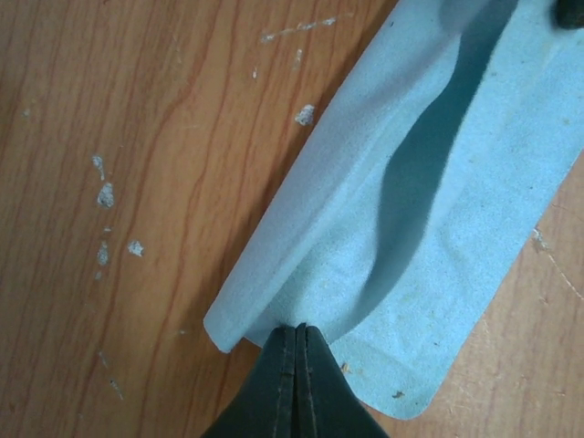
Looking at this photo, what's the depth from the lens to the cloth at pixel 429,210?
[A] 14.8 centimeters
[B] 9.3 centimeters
[B]

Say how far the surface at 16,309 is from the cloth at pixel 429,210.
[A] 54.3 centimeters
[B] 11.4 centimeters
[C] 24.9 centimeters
[B]

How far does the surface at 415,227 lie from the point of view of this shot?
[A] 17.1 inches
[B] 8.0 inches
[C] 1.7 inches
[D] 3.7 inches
[D]

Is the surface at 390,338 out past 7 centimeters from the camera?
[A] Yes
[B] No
[A]

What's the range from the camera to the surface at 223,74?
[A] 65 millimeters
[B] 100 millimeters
[B]

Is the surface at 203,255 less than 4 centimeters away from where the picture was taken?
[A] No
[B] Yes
[A]

